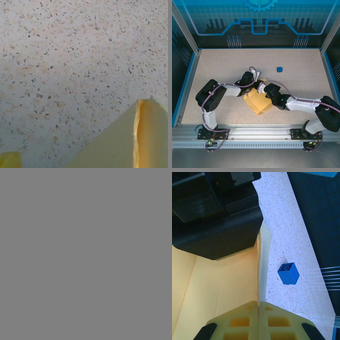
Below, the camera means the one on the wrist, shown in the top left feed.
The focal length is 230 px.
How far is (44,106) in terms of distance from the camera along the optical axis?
0.535 feet

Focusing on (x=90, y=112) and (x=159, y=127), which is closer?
(x=159, y=127)

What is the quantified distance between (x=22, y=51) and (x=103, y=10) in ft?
0.370

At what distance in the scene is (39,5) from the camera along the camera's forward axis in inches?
8.07

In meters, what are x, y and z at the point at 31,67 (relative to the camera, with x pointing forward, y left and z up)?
(0.172, 0.040, 0.012)

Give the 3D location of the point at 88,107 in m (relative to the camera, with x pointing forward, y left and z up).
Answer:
(0.182, -0.003, -0.018)

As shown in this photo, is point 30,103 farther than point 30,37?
No

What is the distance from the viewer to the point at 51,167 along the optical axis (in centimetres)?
14.6

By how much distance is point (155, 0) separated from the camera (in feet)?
1.020

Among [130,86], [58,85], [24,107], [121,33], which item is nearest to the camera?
[24,107]

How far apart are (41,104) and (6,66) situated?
3.8 centimetres

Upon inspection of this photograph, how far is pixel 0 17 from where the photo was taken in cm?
17.8

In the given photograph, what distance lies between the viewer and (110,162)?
0.252 ft

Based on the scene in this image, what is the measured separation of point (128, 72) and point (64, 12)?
83 millimetres

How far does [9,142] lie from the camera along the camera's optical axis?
13.9 centimetres

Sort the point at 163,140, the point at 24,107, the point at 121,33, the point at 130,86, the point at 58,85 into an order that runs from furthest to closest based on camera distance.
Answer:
the point at 121,33, the point at 130,86, the point at 58,85, the point at 24,107, the point at 163,140

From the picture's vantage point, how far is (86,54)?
206 mm

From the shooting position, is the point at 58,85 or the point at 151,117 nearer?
the point at 151,117

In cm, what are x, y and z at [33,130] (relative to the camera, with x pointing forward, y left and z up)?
(15.1, 3.4, -3.1)

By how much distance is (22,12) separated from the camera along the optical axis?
19.2 centimetres

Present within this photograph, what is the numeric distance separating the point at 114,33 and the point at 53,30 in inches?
2.78

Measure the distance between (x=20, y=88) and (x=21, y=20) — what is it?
6.3cm

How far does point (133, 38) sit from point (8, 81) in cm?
14.8
